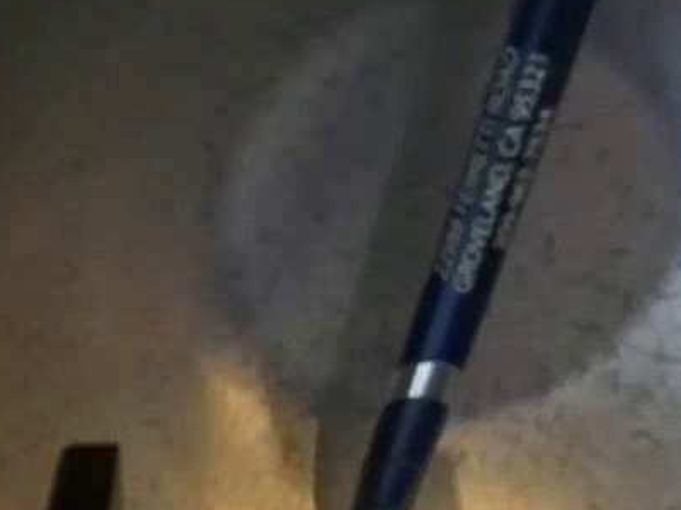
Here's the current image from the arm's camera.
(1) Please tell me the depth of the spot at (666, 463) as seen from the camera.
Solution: 23.5 centimetres
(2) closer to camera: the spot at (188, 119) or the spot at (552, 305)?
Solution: The spot at (188, 119)
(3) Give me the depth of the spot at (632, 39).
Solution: 21.1 centimetres
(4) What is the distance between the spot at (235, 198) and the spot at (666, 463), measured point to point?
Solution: 9.5 centimetres
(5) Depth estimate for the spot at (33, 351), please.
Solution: 19.2 centimetres
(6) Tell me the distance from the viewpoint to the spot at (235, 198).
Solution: 20.8 centimetres
